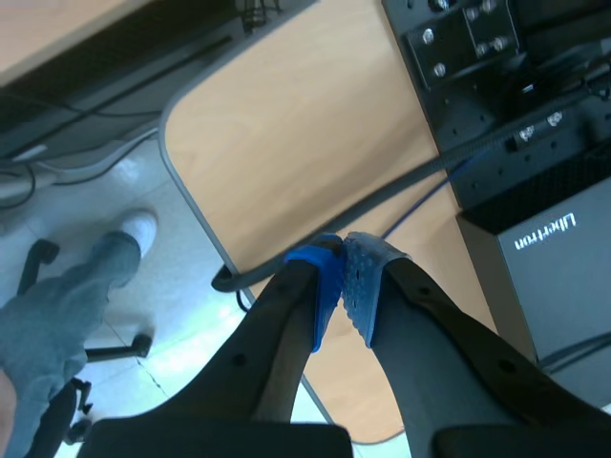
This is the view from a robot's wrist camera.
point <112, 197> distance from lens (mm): 1048
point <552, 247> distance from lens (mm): 332
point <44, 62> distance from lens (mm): 344
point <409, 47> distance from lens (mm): 332
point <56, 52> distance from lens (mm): 339
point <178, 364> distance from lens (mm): 1209
